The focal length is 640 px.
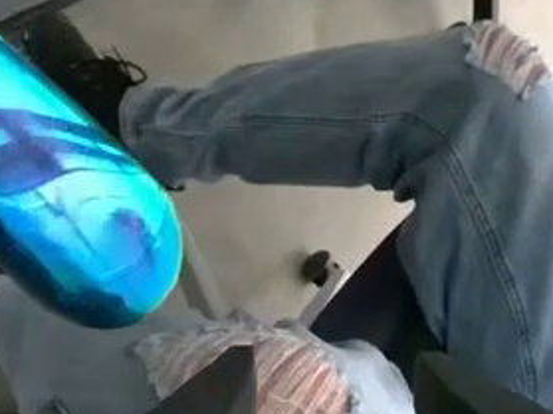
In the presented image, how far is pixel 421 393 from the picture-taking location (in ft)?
0.33

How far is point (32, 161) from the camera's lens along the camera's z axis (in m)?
0.08

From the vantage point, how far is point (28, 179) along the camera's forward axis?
0.268 feet

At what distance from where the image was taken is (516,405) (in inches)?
3.17

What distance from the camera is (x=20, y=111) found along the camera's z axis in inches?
3.19
